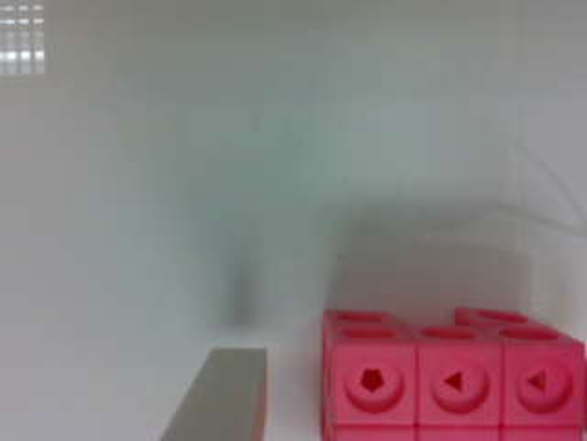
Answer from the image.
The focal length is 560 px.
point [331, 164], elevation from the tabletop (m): 0.00
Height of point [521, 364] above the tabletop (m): 0.04
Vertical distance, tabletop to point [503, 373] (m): 0.04
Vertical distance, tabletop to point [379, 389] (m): 0.03
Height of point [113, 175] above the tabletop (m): 0.00
